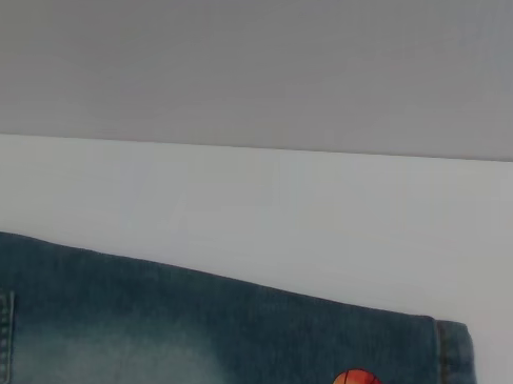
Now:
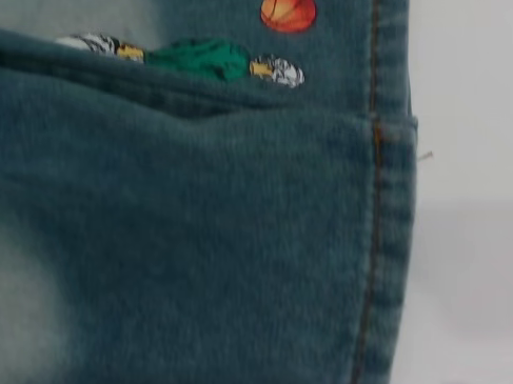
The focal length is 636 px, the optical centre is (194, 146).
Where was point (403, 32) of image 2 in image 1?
out of view
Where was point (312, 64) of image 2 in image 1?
out of view
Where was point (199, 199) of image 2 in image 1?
out of view
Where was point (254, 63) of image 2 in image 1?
out of view
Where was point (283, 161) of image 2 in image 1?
out of view
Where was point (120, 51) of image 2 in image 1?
out of view
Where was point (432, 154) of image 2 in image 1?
out of view
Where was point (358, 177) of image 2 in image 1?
out of view
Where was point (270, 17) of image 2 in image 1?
out of view
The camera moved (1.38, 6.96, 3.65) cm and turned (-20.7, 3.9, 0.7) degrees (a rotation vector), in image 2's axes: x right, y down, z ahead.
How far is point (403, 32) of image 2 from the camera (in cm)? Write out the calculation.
Match in image 1: out of view, so can't triangulate
Estimated depth ≈ 30.7 cm
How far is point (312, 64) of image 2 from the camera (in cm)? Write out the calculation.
Match in image 1: out of view, so can't triangulate
Estimated depth ≈ 30.4 cm
